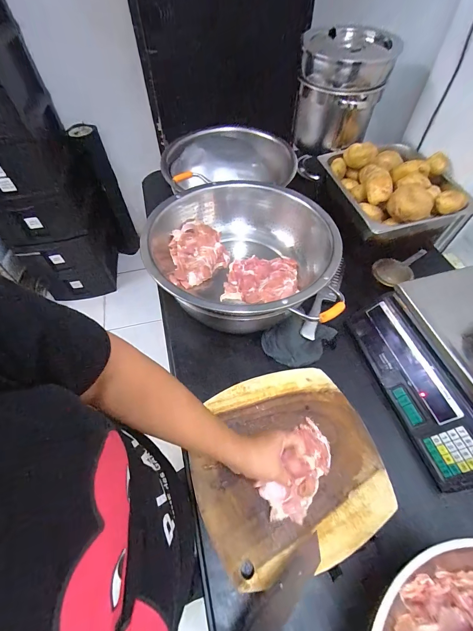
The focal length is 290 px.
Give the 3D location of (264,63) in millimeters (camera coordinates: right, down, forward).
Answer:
(68, -601, 687)

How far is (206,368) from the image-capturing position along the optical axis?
0.627m

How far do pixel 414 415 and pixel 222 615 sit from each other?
416 mm

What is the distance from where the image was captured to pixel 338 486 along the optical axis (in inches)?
17.81

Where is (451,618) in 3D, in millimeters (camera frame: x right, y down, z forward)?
(253, 356, 340)

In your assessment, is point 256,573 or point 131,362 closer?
point 131,362

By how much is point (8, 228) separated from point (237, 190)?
3.469 feet

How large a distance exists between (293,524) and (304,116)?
93.8 cm

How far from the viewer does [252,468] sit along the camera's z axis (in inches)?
15.65

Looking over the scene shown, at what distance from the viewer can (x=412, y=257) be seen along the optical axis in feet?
2.230

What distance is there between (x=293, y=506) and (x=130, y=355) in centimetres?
32.4

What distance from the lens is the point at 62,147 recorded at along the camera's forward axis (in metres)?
1.082

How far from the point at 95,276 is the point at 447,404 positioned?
1506mm

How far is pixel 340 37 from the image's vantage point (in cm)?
74.3

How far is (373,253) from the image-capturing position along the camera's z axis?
771mm

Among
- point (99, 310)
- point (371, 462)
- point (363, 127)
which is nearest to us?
point (371, 462)

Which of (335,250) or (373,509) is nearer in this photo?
(373,509)

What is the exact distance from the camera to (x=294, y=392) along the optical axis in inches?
21.10

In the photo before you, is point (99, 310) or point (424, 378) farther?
point (99, 310)

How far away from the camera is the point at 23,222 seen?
1.172 meters

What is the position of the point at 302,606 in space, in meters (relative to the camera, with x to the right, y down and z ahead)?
(0.093, 0.406, 0.402)

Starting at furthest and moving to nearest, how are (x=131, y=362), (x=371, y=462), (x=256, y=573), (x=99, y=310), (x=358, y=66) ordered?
(x=99, y=310) > (x=358, y=66) > (x=371, y=462) > (x=256, y=573) > (x=131, y=362)

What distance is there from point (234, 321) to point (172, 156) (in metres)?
0.580
